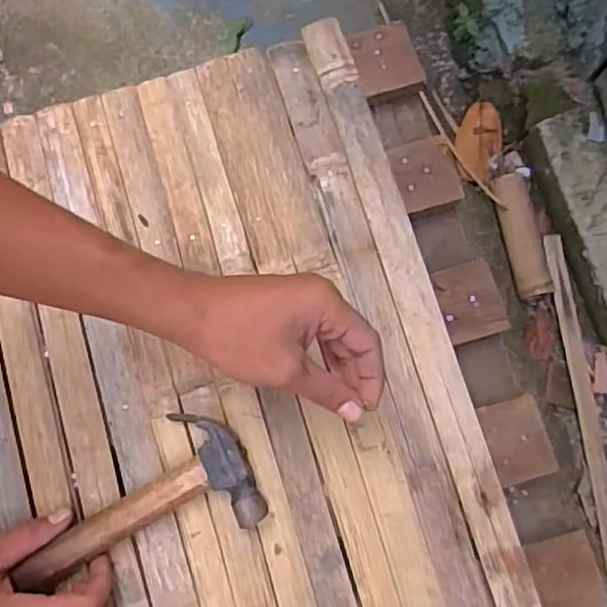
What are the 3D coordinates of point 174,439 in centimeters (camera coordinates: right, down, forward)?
(-9.5, 10.0, 46.2)

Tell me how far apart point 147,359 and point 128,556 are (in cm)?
14.0

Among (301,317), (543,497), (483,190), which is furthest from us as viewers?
(483,190)

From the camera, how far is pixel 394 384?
466mm

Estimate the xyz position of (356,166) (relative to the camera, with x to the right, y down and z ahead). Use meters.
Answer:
(0.041, -0.107, 0.492)

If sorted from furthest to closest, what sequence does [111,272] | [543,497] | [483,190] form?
[483,190]
[543,497]
[111,272]

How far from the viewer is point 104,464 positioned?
459 millimetres

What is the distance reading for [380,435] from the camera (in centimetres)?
46.2

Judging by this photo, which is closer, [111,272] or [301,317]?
[111,272]

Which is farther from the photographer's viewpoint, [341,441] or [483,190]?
[483,190]

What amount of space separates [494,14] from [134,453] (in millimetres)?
812

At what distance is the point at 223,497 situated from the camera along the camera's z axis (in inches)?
17.84

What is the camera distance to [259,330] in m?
0.356

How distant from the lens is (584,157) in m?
0.894

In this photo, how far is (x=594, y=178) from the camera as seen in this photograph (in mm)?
888

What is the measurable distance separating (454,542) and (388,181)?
0.892 ft

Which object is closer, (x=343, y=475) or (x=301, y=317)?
(x=301, y=317)

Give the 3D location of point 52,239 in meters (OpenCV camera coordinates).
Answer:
(-0.123, -0.031, 0.309)

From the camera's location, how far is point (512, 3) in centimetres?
90.8

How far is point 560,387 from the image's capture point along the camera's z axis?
2.976 feet

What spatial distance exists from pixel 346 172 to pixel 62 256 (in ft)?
0.819

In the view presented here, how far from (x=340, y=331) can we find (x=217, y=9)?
828mm

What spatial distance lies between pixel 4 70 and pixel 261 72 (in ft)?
2.259
